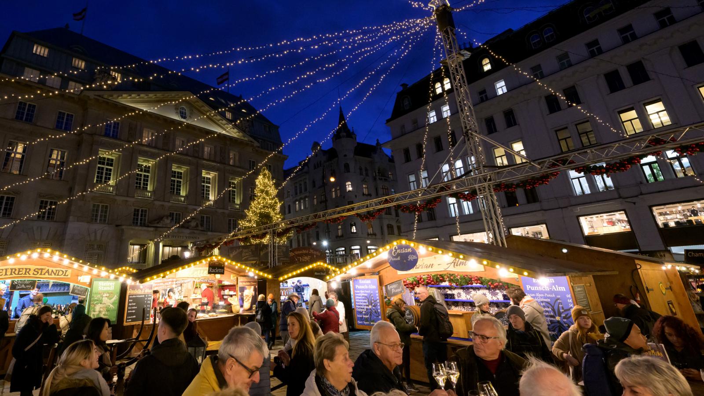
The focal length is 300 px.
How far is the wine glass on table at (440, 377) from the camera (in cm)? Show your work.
Opposite edges: (440, 363), (440, 389)
Actual size: about 24.0 cm
Size in pixels = 389 - 363 = 26 px
Depth = focal length * actual size / size in pixels = 300 * 24.0 / 26 = 276.9 cm
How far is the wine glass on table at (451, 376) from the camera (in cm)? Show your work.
Opposite edges: (448, 360), (455, 389)
Actual size: about 26.9 cm
Size in pixels = sqrt((455 - 448)^2 + (389 - 360)^2) = 30 px
Depth = focal length * actual size / size in pixels = 300 * 26.9 / 30 = 269.0 cm
